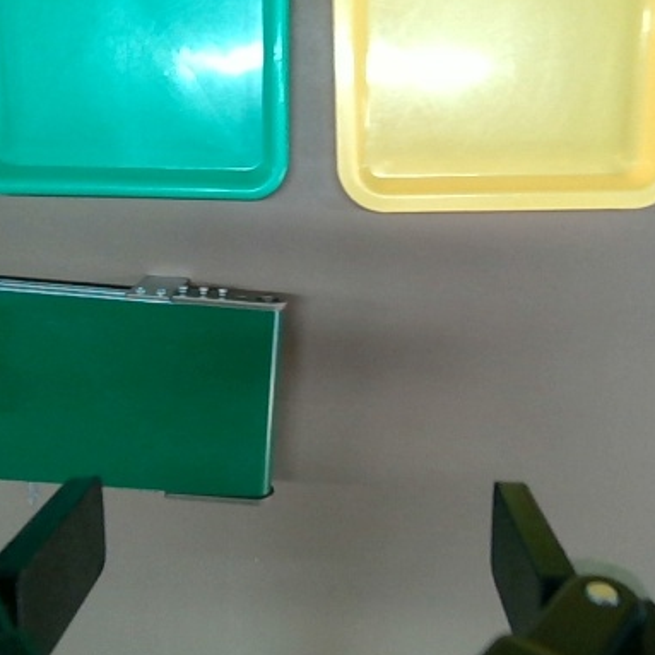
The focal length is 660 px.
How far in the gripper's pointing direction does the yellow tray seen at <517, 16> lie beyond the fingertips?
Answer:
The yellow tray seen at <517, 16>: 36.7 centimeters.
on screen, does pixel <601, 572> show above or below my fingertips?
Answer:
Pixel <601, 572> appears below the fingertips in the picture.
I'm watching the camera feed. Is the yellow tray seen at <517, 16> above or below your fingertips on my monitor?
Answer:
The yellow tray seen at <517, 16> appears above the fingertips in the photo.
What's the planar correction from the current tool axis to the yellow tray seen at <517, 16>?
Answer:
Move 14.4 centimeters to the right and 20.4 centimeters up.
